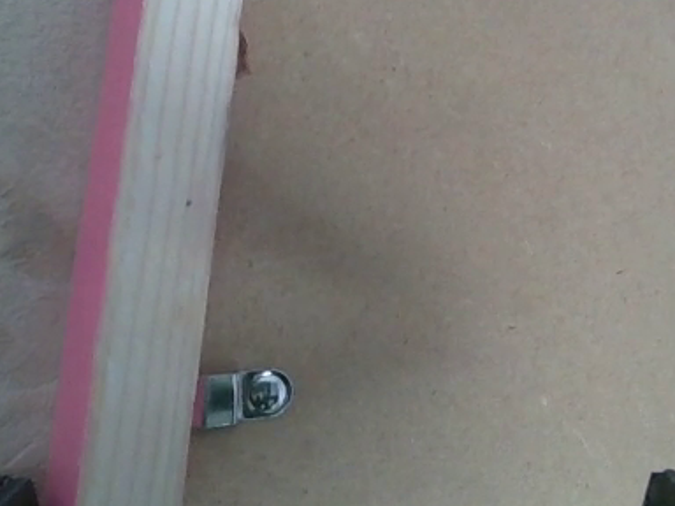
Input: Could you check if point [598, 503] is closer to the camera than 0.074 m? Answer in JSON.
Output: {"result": false}
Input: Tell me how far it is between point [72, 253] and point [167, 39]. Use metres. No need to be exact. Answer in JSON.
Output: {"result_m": 0.03}
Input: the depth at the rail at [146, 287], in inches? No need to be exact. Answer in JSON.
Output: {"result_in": 4}
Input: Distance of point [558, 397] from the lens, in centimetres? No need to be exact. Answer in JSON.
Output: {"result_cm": 15}
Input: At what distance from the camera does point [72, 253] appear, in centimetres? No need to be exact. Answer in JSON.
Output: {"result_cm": 10}
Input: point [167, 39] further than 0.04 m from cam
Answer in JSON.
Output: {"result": true}
